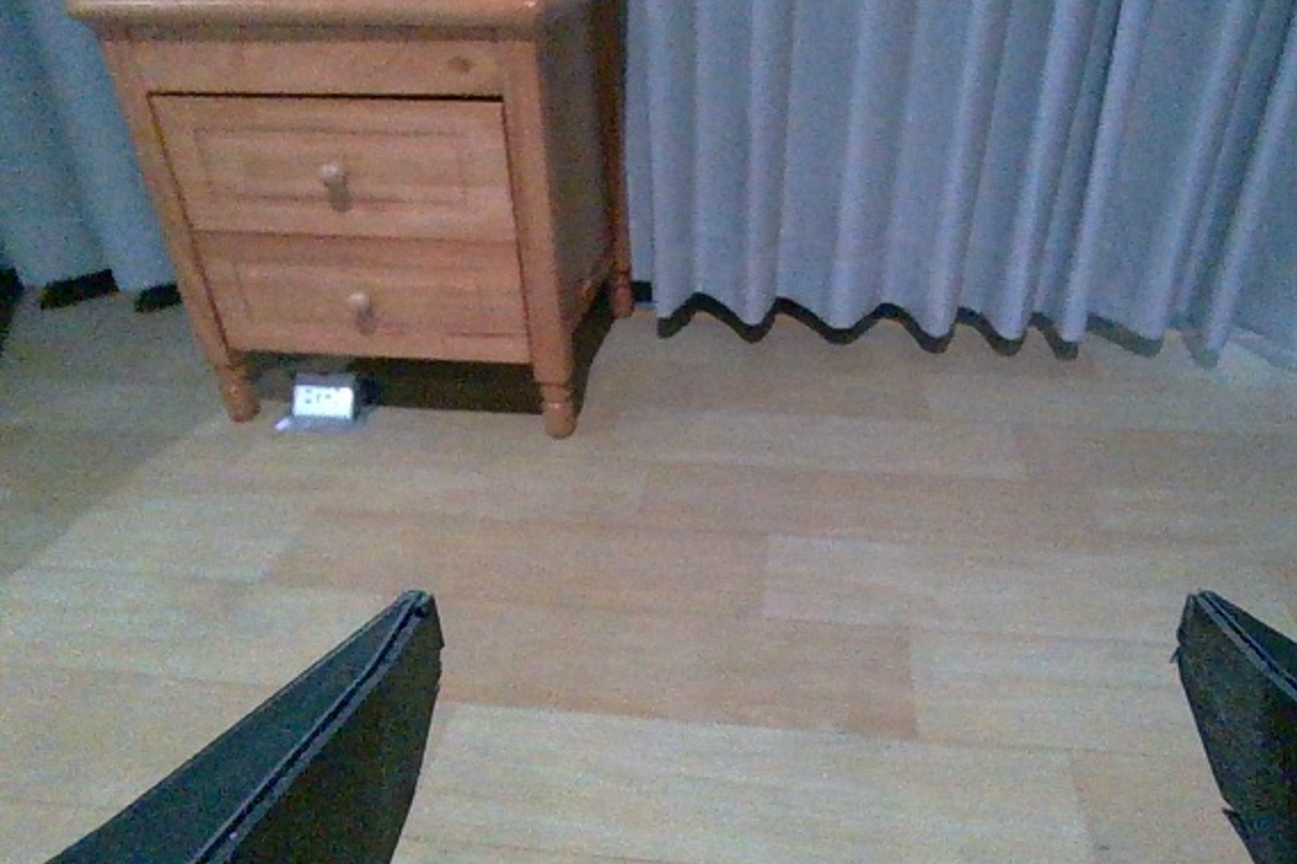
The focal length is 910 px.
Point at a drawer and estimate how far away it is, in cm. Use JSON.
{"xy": [347, 167], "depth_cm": 92.8}
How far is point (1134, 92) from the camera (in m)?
1.08
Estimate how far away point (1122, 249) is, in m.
1.19
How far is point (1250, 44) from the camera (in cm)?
103.4
